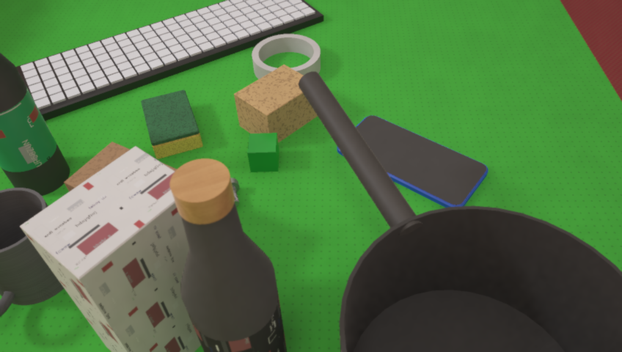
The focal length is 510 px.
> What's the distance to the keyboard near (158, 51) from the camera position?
About 73 cm.
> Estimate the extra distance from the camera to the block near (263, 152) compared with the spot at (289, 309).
About 10 cm.
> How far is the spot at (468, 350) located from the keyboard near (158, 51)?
About 56 cm.
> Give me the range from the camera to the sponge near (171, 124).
About 60 cm.
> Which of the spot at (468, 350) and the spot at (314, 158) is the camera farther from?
The spot at (314, 158).
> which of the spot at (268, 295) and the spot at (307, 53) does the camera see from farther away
The spot at (307, 53).
